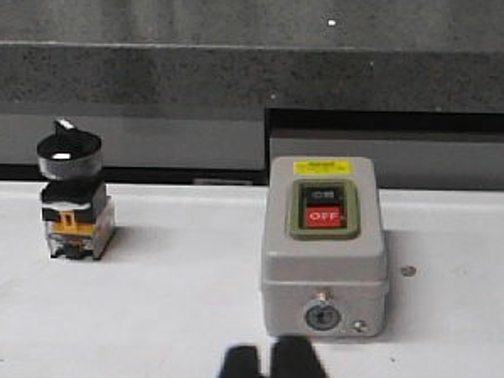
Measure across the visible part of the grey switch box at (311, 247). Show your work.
Physical size ≈ 5.8 cm
Opposite edges: (262, 247), (386, 247)
Apparent size = 386 - 262 = 124 px
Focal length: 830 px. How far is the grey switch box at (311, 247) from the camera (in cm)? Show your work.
Distance from the camera = focal length × physical size / apparent size = 830 × 5.8 / 124 = 38.8 cm
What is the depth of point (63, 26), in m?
0.530
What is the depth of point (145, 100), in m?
0.509
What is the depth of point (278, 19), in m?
0.542
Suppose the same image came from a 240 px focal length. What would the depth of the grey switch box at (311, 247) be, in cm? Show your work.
Distance from the camera = focal length × physical size / apparent size = 240 × 5.8 / 124 = 11.2 cm
